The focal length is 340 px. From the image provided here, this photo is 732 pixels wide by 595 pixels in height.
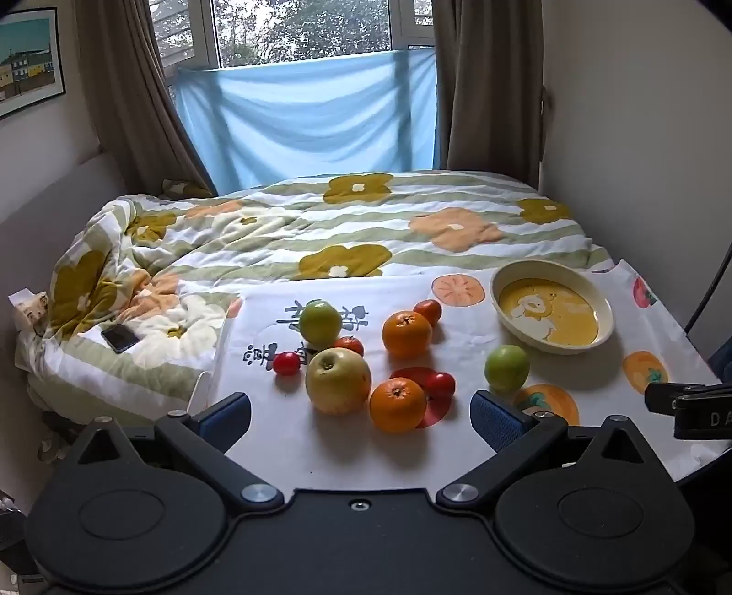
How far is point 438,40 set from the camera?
111.6 centimetres

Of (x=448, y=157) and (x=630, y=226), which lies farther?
(x=448, y=157)

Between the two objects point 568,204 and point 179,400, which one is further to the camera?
point 568,204

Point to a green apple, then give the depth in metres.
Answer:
(320, 321), 0.424 metres

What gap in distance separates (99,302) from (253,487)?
3.510ft

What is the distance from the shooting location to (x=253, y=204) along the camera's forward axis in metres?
1.245

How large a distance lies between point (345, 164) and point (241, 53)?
0.825 metres

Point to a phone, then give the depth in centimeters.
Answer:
(120,337), 76.2 centimeters

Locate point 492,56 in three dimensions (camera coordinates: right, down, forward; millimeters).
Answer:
(588, -1155, 1098)

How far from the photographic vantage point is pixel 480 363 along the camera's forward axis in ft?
1.319

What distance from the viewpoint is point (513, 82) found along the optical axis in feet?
3.899

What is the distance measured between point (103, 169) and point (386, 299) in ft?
5.259

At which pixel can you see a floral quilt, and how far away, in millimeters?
(347, 228), 1064 millimeters

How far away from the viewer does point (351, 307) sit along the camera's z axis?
49.9cm

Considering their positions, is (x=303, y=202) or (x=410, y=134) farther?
(x=410, y=134)

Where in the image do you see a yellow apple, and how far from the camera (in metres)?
(337, 380), 0.335 metres

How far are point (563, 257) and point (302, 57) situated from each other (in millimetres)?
1444

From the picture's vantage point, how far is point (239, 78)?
1.286 meters

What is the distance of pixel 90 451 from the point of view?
0.069 m

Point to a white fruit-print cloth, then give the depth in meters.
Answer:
[595,388], 0.350 meters

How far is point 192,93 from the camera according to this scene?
4.239 feet

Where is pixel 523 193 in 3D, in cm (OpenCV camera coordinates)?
(66.9, -50.9, 122.3)
